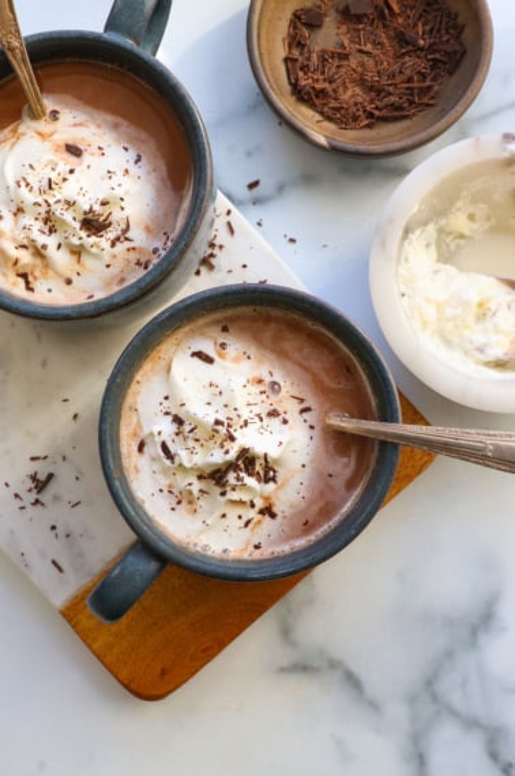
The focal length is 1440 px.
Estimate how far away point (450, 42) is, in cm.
55.7
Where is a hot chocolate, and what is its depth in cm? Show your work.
Pixel: (245, 434)
Edges: (202, 552), (292, 315)
Size in the image = sqrt((292 - 202)^2 + (552 - 315)^2) = 254 px
True size: about 8.7 cm
Depth = focal length * true size / size in the image = 1440 * 8.7 / 254 = 49.3 cm
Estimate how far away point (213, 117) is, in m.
0.566
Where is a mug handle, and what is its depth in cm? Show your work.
Pixel: (126, 583)
Edges: (96, 614), (153, 553)
Size in the image = sqrt((153 - 96)^2 + (614 - 553)^2) = 83 px
True size: about 2.7 cm
Depth = focal length * true size / size in the image = 1440 * 2.7 / 83 = 46.8 cm
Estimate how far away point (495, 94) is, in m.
0.566
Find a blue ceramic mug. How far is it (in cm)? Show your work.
Pixel: (274, 338)
Edges: (94, 610), (350, 321)
Size in the image = sqrt((350 - 94)^2 + (610 - 321)^2) = 386 px
True size: about 13.0 cm
Depth = focal length * true size / size in the image = 1440 * 13.0 / 386 = 48.5 cm
